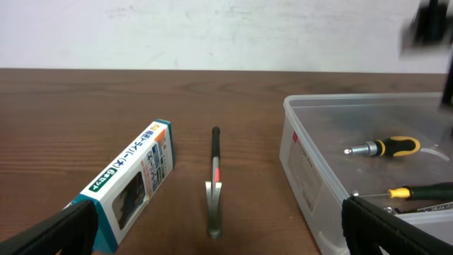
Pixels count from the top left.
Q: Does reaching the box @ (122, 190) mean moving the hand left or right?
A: left
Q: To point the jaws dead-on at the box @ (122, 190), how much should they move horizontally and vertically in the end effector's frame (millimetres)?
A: 100 millimetres to the left and 76 millimetres down
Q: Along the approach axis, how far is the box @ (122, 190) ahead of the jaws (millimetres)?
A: 97 millimetres
